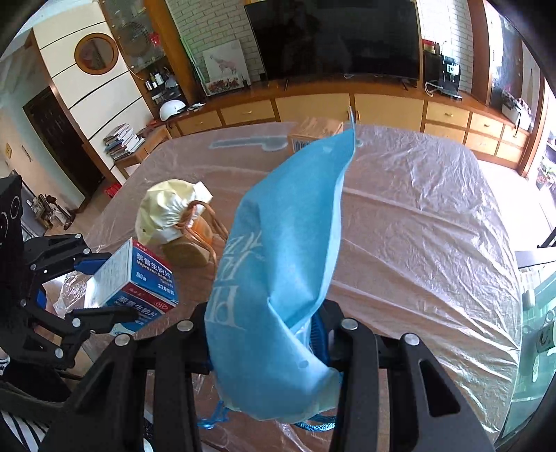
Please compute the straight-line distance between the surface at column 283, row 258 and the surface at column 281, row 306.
Estimated: 1.5 cm.
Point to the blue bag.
column 278, row 264
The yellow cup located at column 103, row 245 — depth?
The camera can't see the yellow cup from here.
